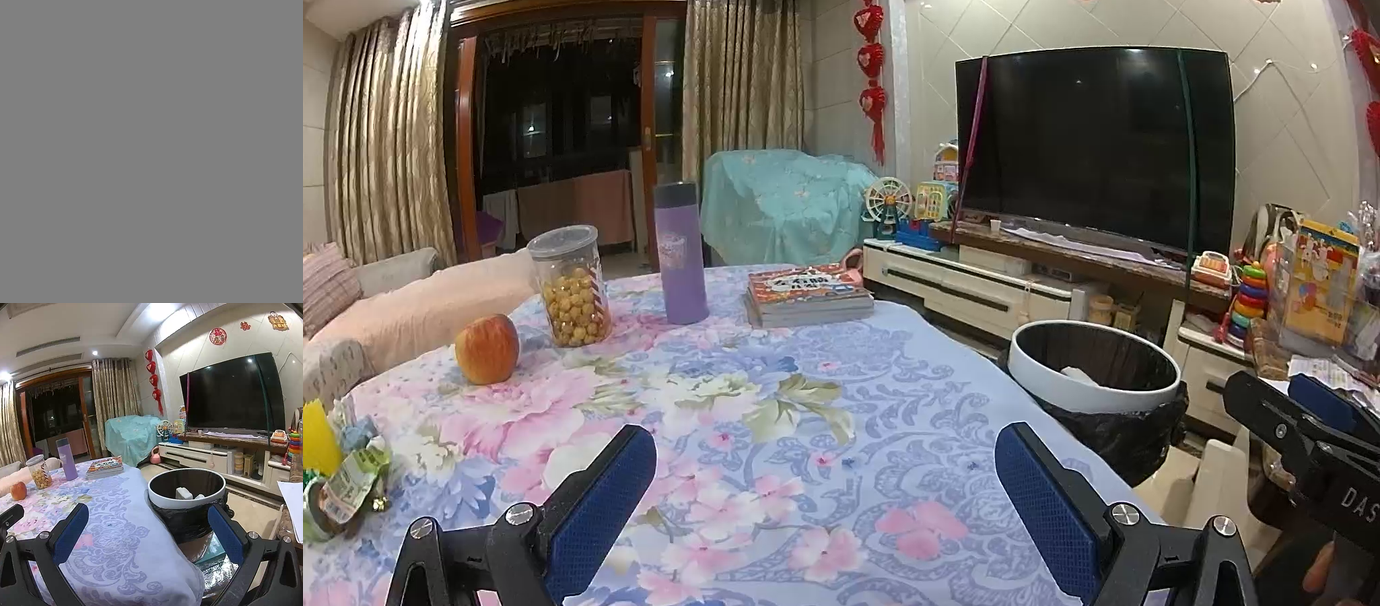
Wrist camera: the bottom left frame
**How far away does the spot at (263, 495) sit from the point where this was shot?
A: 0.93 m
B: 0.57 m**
A

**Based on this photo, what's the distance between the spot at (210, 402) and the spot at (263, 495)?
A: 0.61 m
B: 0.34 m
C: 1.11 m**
C

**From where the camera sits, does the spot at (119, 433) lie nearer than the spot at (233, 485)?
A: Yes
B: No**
B

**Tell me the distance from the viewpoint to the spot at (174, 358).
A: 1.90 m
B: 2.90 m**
A

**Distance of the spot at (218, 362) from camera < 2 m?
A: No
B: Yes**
B

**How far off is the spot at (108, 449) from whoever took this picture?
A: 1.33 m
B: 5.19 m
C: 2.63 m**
C

